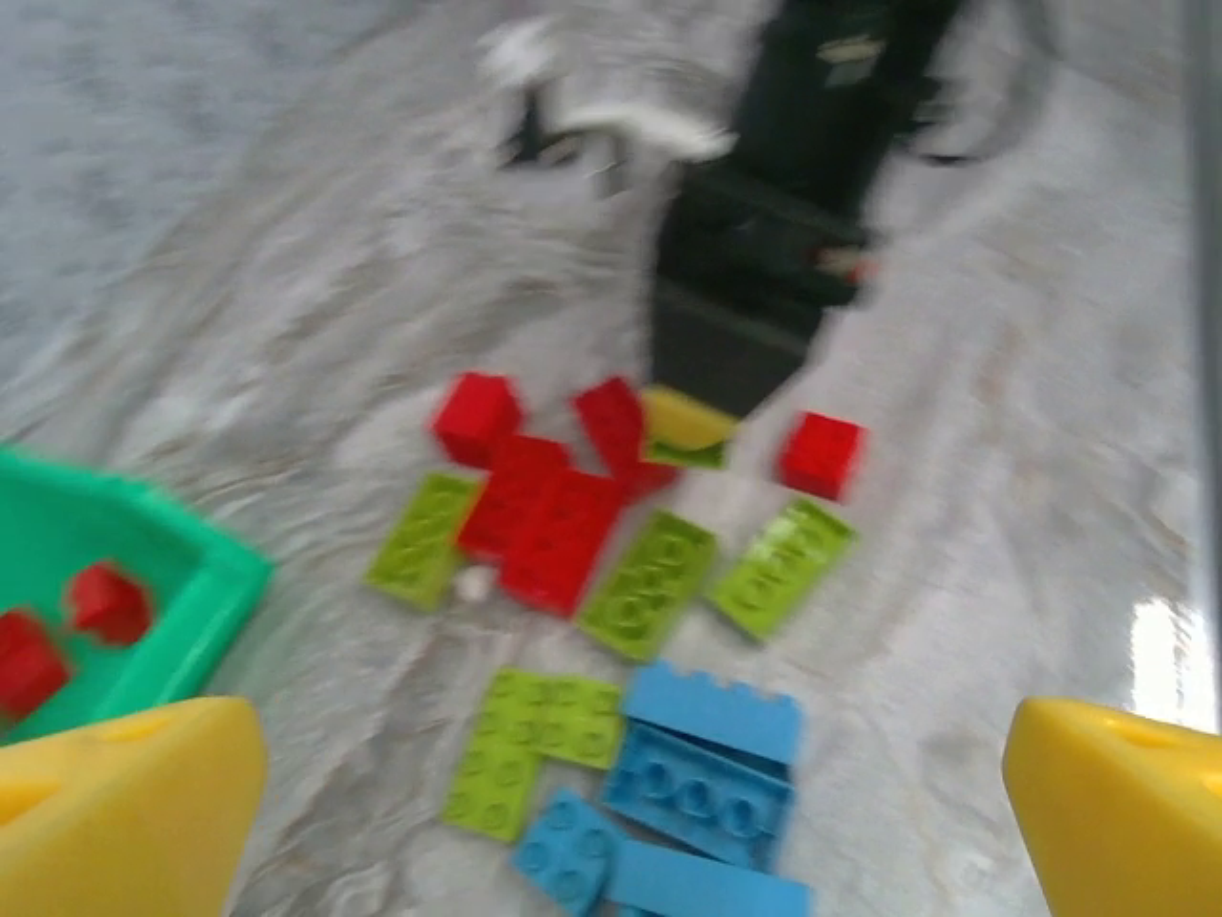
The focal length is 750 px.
(1) how long the lime green brick near x=791, y=554 is? Give it in m. No need to be exact.
Solution: 0.06 m.
(2) Estimate the lime green brick near x=791, y=554's real width, not how big it looks in the image. Give it in m. No need to be exact.
Solution: 0.03 m.
(3) Estimate the distance between the camera and the blue brick near x=663, y=883. Give it in m. No need to be exact.
Solution: 0.24 m.
(4) Determine whether the blue lego near x=697, y=797 or the lime green brick near x=791, y=554 is closer to the camera.
Solution: The blue lego.
(5) The blue brick near x=663, y=883 and the lime green brick near x=791, y=554: distance? Give it in m. No need to be exact.
Solution: 0.14 m.
